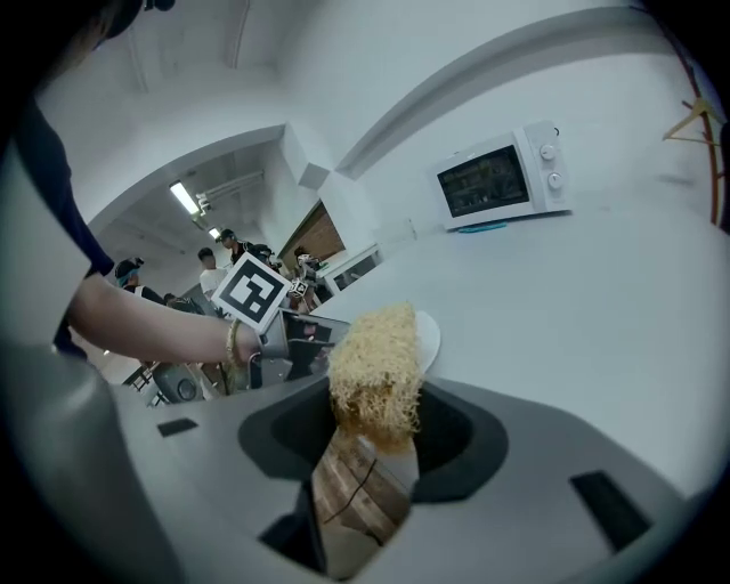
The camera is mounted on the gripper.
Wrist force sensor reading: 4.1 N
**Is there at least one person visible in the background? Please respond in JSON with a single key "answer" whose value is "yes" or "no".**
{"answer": "yes"}

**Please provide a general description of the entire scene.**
The photo shows a wide, fisheye view of a bright indoor room with white walls, in which a gripper is positioned near a tan, shaggy-textured object over a white surface. A white microwave stands further back on that surface. On the left, a person's arm extends near a black-and-white square marker, and several people are visible in the background.

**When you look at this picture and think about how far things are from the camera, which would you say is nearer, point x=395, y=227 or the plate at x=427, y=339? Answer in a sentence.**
The nearer one is the plate at x=427, y=339.

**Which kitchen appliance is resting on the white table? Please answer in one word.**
Microwave

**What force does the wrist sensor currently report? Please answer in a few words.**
4.1 N

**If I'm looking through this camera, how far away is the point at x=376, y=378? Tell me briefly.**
Close to 8.5cm.

